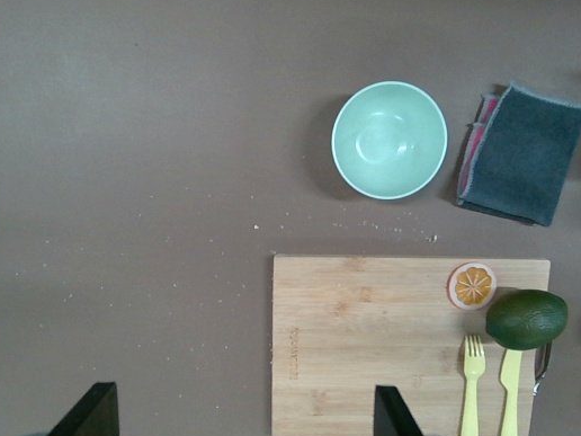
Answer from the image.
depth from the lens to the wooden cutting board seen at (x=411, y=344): 20.7 inches
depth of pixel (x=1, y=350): 20.9 inches
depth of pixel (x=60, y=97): 19.5 inches
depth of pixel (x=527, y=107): 19.5 inches
